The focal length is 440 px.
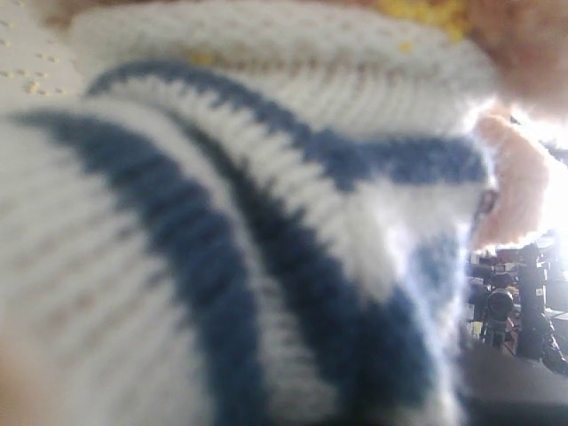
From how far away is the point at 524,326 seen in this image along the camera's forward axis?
4.124 feet

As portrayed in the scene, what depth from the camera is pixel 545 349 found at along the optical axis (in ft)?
4.061

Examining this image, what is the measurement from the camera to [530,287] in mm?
1246

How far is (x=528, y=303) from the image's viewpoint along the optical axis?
1.250 metres

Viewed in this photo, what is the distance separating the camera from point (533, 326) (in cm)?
124.8

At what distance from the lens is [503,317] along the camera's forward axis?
1277 millimetres

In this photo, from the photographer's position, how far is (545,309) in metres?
1.239
